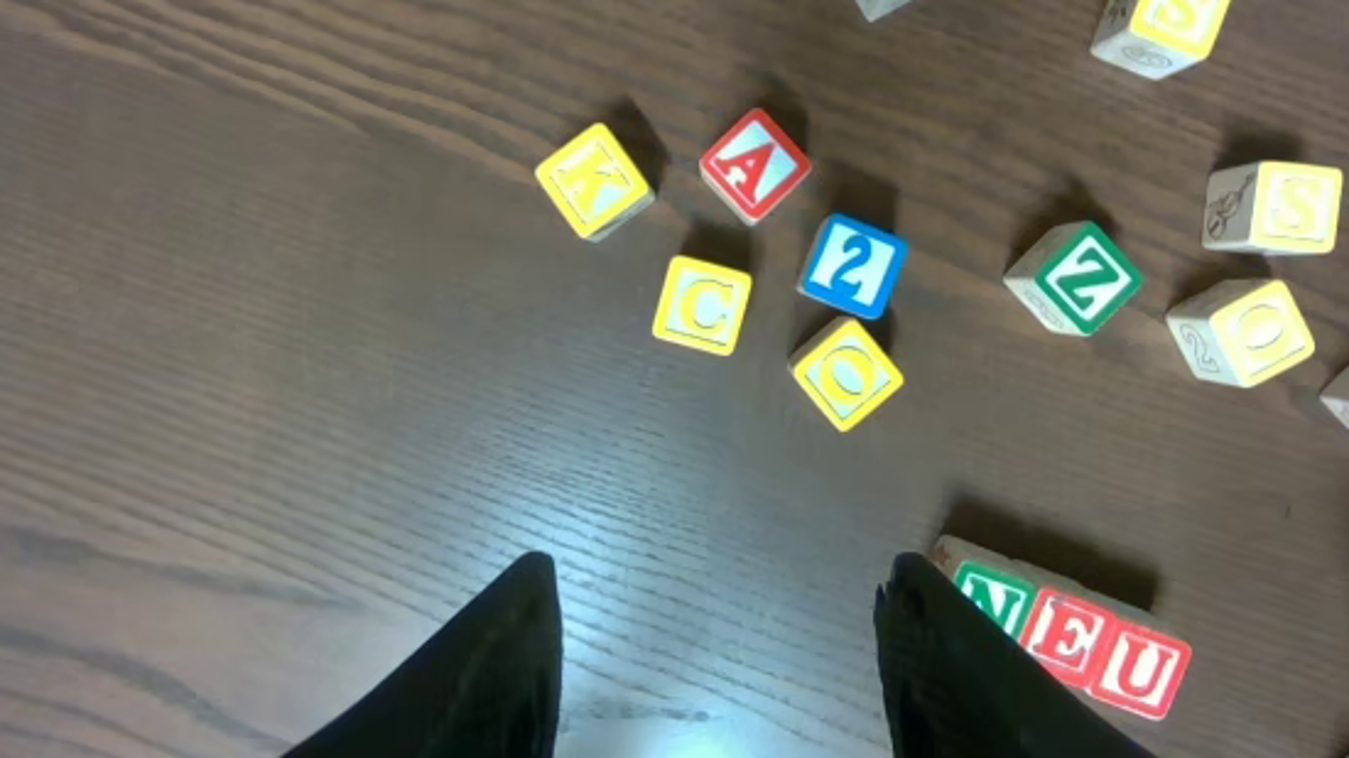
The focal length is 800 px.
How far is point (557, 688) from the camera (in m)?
0.096
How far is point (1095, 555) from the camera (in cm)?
31.3
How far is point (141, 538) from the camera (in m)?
0.317
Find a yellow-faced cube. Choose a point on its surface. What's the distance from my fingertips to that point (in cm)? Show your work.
Where the fingertips would meet: at (703, 599), depth ≈ 9.5 cm
Yellow-faced cube: at (844, 374), depth ≈ 28.1 cm
Ahead = object depth - fingertip depth = 28.1 - 9.5 = 18.6 cm
Right of the fingertips ≈ 4.8 cm
Down from the fingertips ≈ -1.4 cm
Total distance = √(ahead² + right² + down²) = √(18.6² + 4.8² + (-1.4)²) = 19.3 cm
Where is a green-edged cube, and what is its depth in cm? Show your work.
Pixel: (1075, 280)
Edge pixels: (1039, 243), (1110, 315)
Apparent size = √((1110 - 1039)² + (315 - 243)²) = 101 px
Actual size ≈ 3.5 cm
Distance = focal length · actual size / apparent size = 800 · 3.5 / 101 = 27.7 cm
